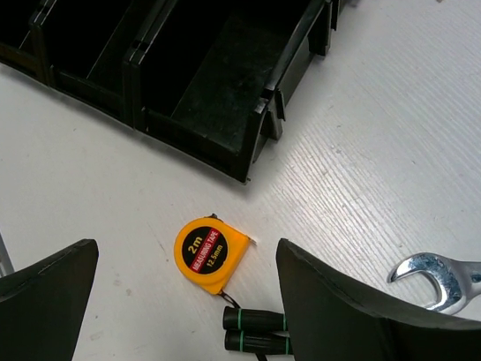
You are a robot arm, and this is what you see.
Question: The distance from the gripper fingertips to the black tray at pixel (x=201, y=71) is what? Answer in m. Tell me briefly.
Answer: About 0.252 meters straight-line.

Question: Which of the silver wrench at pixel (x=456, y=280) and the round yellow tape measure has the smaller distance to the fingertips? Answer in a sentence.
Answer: The round yellow tape measure is closer.

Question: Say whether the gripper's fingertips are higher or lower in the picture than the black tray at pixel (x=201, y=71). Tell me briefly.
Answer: In the picture, the gripper's fingertips appear lower than the black tray at pixel (x=201, y=71).

